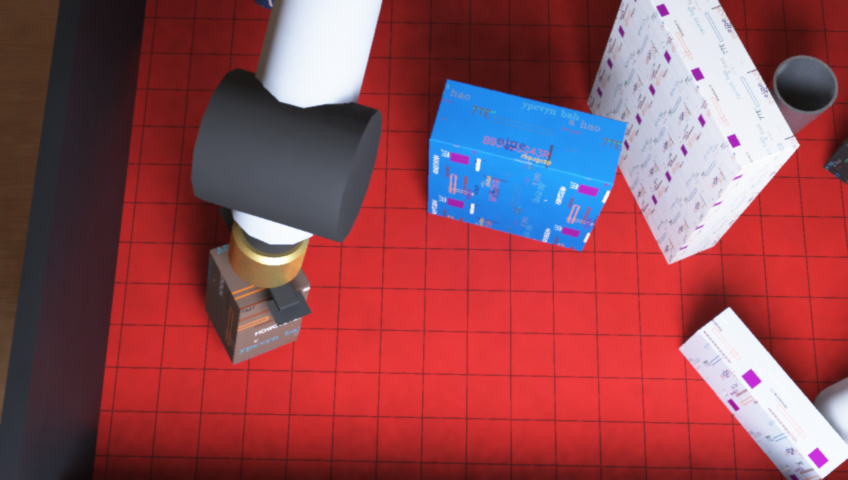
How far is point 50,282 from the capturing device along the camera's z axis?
0.95 meters

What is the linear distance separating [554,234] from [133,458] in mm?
488

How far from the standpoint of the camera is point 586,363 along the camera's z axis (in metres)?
1.13

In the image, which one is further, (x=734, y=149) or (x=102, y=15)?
(x=102, y=15)

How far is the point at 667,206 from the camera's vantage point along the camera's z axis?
3.591 feet

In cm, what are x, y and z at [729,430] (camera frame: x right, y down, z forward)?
(31.1, 19.4, 110.5)

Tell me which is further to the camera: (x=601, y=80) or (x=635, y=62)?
(x=601, y=80)

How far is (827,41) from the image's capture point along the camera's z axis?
1242 mm

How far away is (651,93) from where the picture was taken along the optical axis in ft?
3.35

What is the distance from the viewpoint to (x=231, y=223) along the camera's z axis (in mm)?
1021

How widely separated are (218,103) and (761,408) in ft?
1.92

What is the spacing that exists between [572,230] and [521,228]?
0.06 metres

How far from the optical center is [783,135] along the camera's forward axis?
903mm

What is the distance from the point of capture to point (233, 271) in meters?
1.02

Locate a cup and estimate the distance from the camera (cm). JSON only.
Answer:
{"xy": [803, 90], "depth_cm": 117.5}

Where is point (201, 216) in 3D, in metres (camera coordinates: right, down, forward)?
(-0.241, -0.025, 1.174)

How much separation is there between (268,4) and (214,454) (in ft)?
1.66

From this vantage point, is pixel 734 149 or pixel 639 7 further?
pixel 639 7
